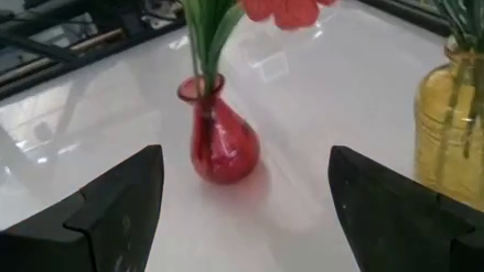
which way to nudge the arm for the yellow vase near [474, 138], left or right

Right.

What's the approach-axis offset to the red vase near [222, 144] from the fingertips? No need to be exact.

195 mm.

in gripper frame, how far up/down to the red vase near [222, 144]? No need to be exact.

94 mm down.

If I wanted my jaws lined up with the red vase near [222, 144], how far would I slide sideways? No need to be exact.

6 mm to the left.

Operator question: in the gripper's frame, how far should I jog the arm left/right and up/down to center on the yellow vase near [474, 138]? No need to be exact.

150 mm to the right / 43 mm down.

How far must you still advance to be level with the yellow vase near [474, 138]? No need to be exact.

103 mm.

